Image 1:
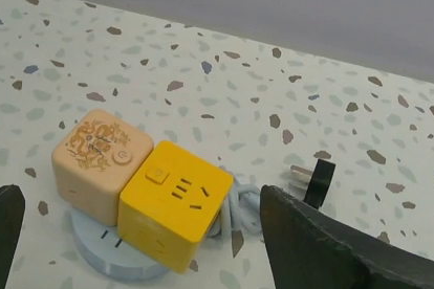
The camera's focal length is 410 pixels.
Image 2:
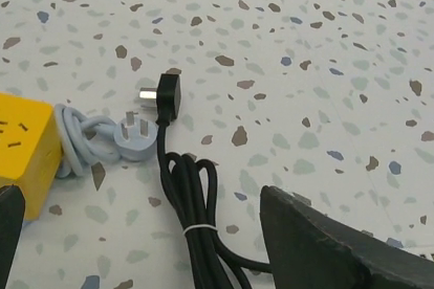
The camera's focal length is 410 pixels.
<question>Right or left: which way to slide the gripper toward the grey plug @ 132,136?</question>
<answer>To center on the grey plug @ 132,136, the arm must translate left.</answer>
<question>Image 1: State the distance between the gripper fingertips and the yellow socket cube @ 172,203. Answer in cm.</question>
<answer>Measured from the fingertips, the yellow socket cube @ 172,203 is 11.7 centimetres away.</answer>
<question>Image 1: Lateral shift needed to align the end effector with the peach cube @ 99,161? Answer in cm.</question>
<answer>The arm's lateral step to align the jaws with the peach cube @ 99,161 is 3.4 centimetres left.</answer>
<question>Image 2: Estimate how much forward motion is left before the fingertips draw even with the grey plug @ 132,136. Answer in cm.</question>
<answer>Ignoring sideways offset, the grey plug @ 132,136 is ahead of the fingertips along the gripper's axis by 14.0 centimetres.</answer>
